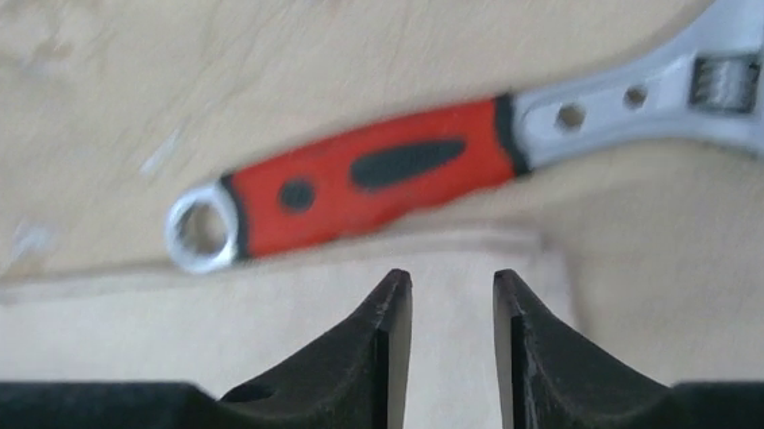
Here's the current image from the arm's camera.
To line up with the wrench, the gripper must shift right.
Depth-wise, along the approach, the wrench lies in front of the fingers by 6.4 centimeters.
